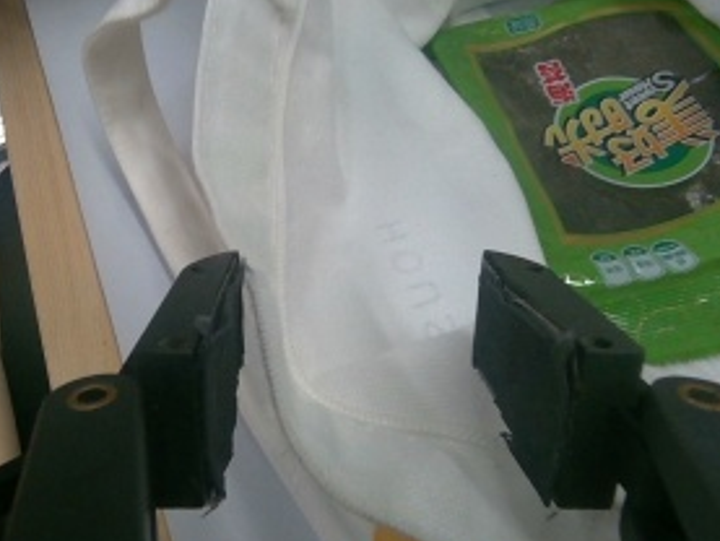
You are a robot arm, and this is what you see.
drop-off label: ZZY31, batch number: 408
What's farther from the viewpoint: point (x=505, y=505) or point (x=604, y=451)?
Point (x=505, y=505).
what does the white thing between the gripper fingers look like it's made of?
it looks like woven fabric, maybe canvas or cotton.
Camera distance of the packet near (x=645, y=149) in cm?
20.1 cm.
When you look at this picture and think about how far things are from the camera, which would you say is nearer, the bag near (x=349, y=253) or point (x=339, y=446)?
Point (x=339, y=446).
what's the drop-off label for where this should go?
it's ZZY31
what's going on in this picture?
a black two-fingered gripper is held over a white fabric item that looks like a bag, with a green snack packet lying at the upper right.
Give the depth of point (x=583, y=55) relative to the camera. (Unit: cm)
22.2 cm.
